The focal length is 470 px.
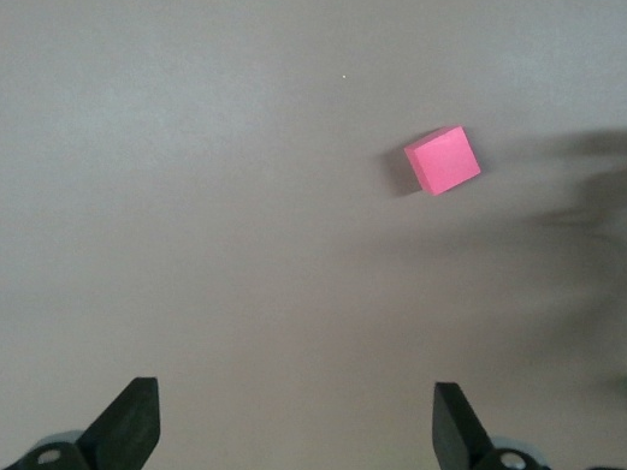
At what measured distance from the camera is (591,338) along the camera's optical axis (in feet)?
2.07

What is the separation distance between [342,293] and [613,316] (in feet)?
1.23

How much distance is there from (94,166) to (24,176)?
0.296ft

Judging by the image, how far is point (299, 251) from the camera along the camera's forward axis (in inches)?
23.99

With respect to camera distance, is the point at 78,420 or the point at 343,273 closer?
the point at 343,273

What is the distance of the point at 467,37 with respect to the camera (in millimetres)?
549

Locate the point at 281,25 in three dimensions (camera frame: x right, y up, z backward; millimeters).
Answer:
(-38, 248, -549)

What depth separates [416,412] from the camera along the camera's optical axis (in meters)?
0.66

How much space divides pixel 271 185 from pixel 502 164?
293mm

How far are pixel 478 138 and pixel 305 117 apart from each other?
0.22 metres

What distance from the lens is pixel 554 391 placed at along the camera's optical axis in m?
0.65

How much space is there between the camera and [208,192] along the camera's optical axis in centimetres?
59.4

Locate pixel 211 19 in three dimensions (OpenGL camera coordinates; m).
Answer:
(-0.120, 0.254, -0.549)

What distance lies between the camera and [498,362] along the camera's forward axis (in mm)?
641

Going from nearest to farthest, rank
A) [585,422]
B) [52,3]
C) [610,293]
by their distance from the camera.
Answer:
[52,3]
[610,293]
[585,422]

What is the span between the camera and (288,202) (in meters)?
0.59

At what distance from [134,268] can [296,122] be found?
28.6 centimetres

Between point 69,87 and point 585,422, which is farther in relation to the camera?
point 585,422

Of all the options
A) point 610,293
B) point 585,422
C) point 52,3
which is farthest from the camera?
point 585,422

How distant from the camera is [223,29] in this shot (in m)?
0.55

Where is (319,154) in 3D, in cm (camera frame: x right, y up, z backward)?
(0.8, 10.1, -58.2)

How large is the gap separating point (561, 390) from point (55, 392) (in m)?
0.71

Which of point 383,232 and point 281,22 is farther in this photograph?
point 383,232
